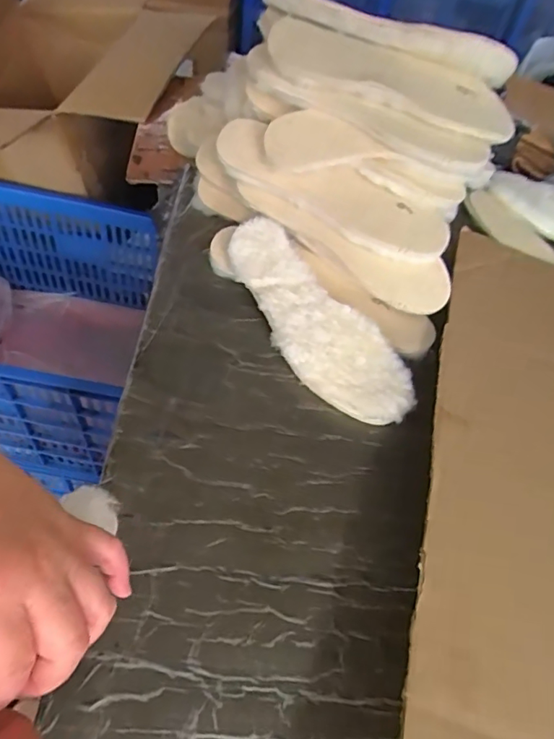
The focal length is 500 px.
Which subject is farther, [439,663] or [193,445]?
[193,445]

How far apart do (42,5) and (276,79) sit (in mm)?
1067

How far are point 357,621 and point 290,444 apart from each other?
0.520 ft

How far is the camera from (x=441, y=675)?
29.9cm

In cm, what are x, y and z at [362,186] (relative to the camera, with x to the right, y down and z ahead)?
(9.6, -20.4, 55.8)

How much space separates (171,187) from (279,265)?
27.6 cm

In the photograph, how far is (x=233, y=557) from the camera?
0.403 metres

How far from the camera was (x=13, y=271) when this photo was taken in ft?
3.624

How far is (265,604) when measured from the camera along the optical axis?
1.271 ft

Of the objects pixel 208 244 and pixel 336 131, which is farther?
pixel 208 244

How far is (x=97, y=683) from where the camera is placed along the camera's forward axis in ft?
1.111

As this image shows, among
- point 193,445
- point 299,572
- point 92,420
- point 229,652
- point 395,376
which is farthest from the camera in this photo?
point 92,420

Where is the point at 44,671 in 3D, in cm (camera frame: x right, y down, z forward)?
(-10.9, 14.2, 23.6)

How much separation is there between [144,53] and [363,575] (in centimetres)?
116.7

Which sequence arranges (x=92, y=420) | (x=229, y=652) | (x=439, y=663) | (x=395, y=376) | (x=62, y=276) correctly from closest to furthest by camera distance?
(x=439, y=663), (x=229, y=652), (x=395, y=376), (x=92, y=420), (x=62, y=276)

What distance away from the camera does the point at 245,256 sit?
0.566 metres

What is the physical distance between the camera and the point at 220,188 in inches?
25.02

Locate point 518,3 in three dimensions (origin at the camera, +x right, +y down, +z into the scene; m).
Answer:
(1.083, -1.644, 2.244)

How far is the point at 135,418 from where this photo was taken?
46.1 cm

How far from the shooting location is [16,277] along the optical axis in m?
1.117

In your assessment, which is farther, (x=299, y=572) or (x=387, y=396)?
(x=387, y=396)

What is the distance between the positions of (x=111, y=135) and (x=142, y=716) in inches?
34.09

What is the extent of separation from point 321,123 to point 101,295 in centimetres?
73.7
